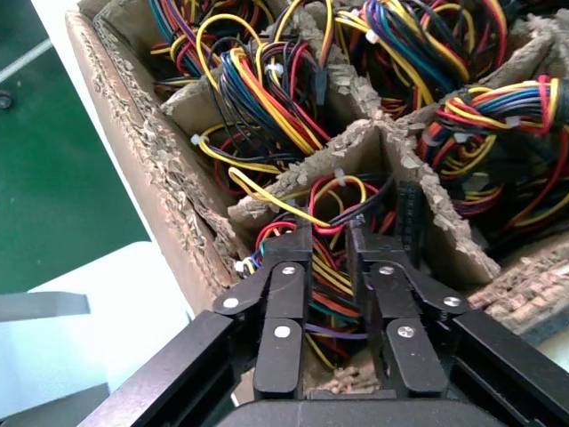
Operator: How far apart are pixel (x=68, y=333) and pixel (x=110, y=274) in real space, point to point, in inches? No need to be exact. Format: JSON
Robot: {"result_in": 6}
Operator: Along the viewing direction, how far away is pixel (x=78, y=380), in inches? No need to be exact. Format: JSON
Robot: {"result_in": 35}
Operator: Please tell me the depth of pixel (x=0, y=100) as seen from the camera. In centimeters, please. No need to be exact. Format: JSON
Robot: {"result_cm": 157}
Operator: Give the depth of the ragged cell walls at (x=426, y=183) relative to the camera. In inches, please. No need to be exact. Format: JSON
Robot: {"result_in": 7}
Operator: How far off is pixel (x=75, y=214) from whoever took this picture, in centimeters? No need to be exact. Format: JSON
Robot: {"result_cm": 142}
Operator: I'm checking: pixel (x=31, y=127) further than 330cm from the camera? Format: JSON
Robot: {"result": false}
